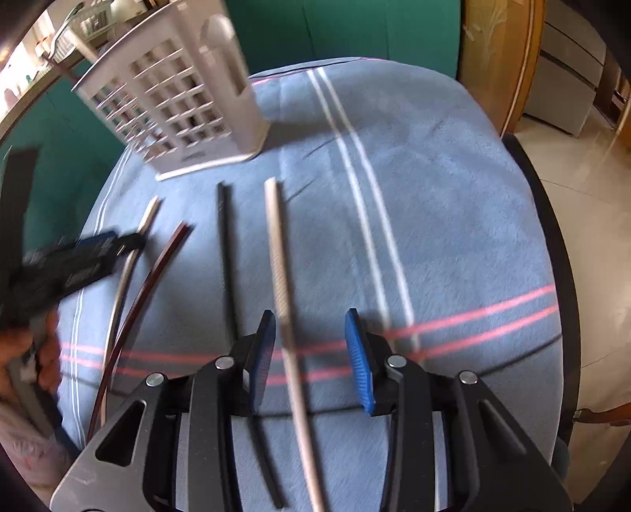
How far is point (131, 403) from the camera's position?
5.1 centimetres

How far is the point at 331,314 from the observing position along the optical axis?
146mm

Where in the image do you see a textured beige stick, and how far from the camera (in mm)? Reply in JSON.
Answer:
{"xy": [282, 299], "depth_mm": 156}

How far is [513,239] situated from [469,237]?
0.043m

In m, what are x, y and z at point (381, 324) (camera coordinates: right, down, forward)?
(0.041, 0.041, 0.137)

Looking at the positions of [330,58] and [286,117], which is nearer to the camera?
[286,117]

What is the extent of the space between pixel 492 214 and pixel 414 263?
0.082 metres

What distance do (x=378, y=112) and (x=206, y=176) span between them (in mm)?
188

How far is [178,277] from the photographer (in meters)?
0.181

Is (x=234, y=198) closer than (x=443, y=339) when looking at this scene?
No

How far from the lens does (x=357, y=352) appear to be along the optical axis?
0.306 feet

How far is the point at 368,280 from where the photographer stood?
0.492ft

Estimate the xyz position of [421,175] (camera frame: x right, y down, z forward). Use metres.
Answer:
(0.088, -0.065, 0.173)

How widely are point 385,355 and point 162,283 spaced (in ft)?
0.607

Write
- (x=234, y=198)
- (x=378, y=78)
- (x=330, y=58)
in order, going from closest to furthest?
1. (x=234, y=198)
2. (x=378, y=78)
3. (x=330, y=58)

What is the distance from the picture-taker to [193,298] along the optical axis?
170 mm

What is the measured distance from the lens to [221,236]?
0.618 ft

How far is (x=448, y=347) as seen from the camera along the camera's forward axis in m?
0.122
